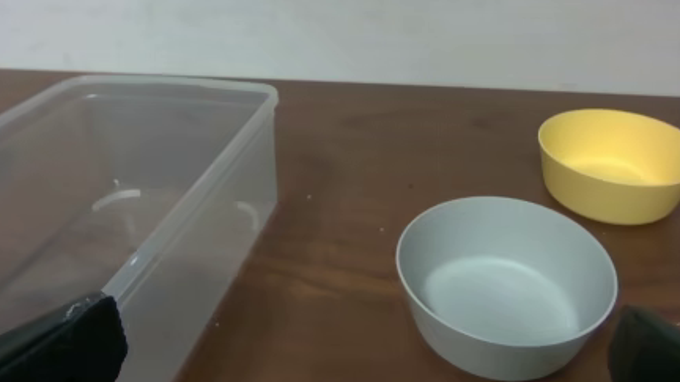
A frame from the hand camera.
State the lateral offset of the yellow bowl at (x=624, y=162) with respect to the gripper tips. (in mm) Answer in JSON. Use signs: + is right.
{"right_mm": 228}
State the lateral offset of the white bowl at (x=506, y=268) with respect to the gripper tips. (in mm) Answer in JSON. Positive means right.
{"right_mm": 98}
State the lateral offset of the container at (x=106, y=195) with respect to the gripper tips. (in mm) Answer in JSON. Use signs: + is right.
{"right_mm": -216}
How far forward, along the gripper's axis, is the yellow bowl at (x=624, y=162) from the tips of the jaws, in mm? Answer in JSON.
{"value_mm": 330}
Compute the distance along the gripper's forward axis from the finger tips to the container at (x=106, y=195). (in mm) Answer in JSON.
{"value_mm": 304}
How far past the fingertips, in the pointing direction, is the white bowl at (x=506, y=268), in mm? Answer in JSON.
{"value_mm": 211}
